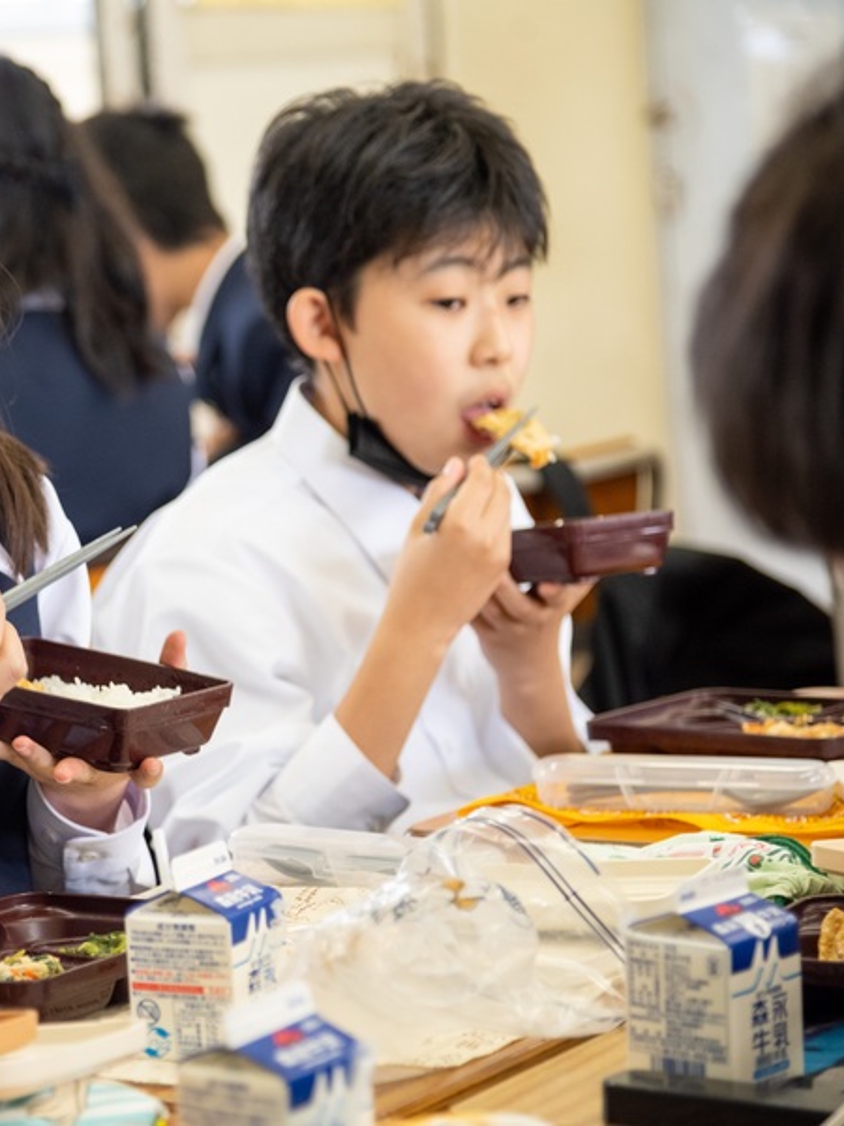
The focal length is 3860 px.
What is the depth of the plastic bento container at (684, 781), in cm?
251.5
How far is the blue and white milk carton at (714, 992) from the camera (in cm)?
195.3
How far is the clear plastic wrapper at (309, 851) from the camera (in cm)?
233.8
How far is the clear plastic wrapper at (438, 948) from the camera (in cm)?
210.3
